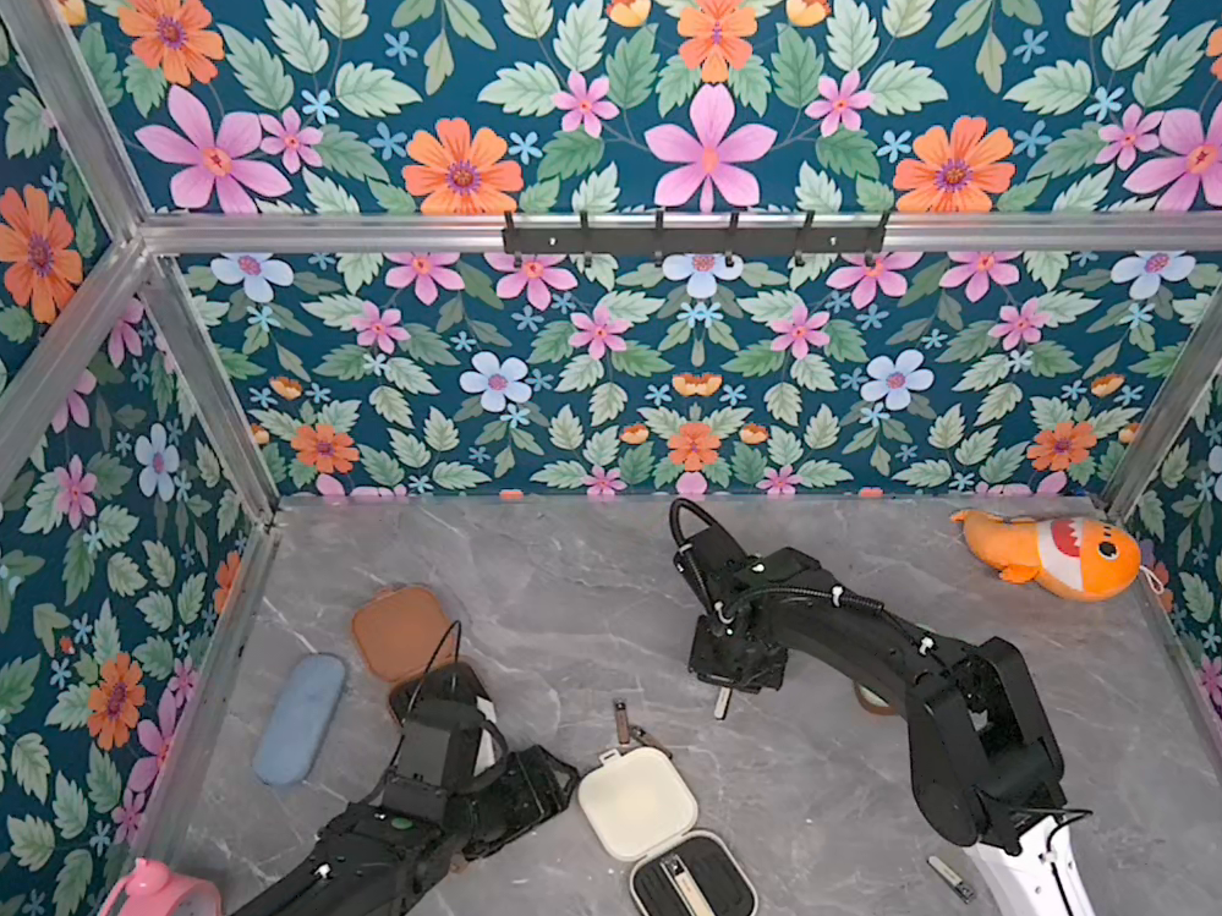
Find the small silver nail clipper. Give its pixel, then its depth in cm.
(942, 871), 90.0 cm
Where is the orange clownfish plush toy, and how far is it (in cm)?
(1072, 555), 105.8 cm
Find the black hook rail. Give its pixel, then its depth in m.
(581, 239), 0.939 m
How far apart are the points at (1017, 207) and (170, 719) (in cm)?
111.3
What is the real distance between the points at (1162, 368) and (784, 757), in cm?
67.4
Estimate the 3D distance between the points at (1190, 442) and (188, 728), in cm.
127.9
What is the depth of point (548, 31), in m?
0.81
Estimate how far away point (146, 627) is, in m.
1.02
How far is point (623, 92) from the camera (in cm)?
84.9
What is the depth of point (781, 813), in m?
0.94
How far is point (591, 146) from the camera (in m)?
0.89
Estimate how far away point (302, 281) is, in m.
1.01
